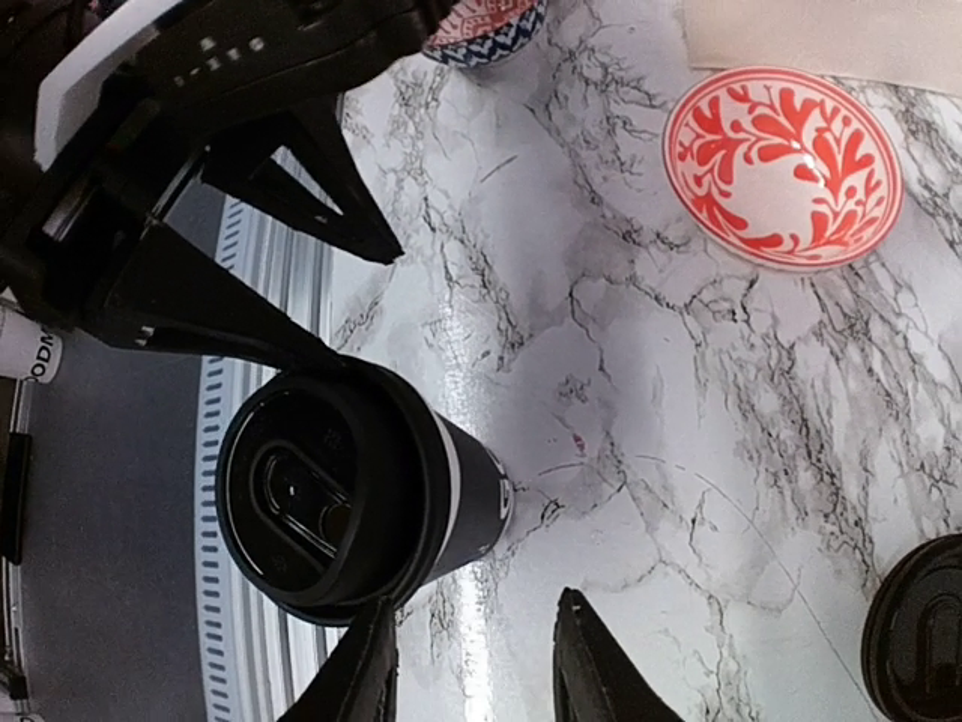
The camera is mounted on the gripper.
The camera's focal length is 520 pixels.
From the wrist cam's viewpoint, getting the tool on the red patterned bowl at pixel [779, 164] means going up.
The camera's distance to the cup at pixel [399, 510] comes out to 14.0 centimetres.
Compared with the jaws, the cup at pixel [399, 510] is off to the left.
